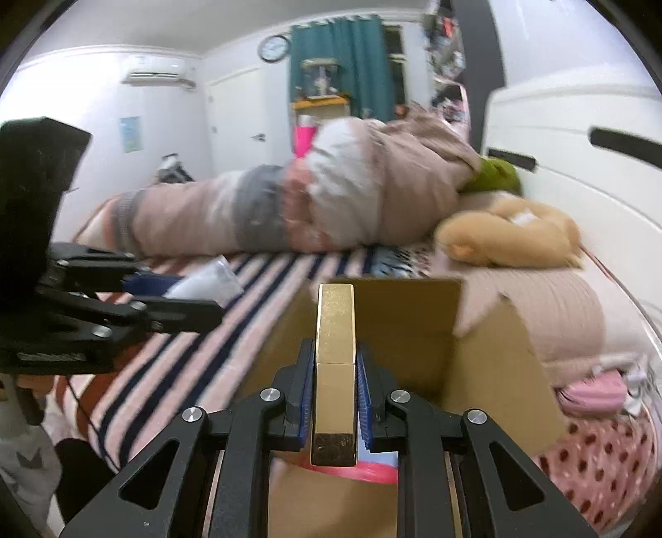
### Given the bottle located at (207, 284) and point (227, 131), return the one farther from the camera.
Point (227, 131)

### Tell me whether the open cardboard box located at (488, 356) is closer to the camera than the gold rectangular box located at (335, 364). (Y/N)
N

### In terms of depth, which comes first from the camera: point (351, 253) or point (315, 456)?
Point (315, 456)

